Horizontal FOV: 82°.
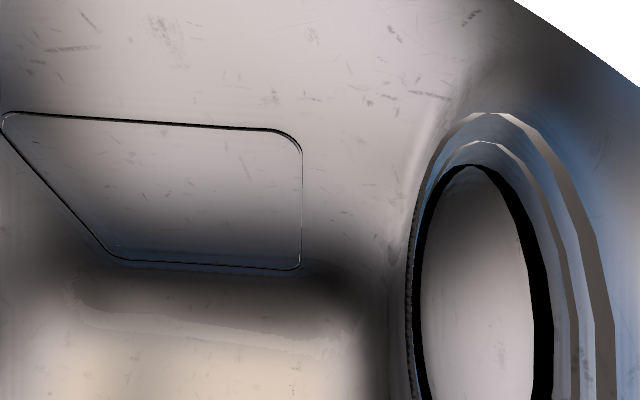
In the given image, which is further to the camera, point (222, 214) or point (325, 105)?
point (222, 214)

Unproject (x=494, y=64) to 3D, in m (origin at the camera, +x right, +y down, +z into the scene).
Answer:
(0.059, -0.046, 0.125)

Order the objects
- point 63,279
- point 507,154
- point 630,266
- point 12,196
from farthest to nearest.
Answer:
point 63,279
point 12,196
point 507,154
point 630,266

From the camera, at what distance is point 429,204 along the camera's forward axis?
0.184 m

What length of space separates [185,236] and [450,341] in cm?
24.0

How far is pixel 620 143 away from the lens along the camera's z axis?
73 mm

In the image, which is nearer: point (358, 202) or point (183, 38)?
point (183, 38)

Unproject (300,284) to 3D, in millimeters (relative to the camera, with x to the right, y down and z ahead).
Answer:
(-20, 85, 374)

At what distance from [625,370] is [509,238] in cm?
4.8

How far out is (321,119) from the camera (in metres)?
0.201

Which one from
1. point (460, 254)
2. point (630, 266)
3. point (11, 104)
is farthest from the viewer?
point (11, 104)

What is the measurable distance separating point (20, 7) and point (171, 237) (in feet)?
0.670

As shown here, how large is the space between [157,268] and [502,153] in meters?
0.342

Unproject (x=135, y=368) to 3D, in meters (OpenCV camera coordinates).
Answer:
(-0.192, 0.176, 0.386)

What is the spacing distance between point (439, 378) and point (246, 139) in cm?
15.9

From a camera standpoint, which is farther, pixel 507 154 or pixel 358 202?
pixel 358 202

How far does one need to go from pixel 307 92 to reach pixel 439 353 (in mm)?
138

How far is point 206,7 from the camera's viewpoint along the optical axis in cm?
14.8

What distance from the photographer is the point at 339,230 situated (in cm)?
28.3

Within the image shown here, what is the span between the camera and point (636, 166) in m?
0.069

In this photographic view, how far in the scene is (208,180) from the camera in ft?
0.831

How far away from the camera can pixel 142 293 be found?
1.280 feet

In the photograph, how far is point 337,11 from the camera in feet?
0.462
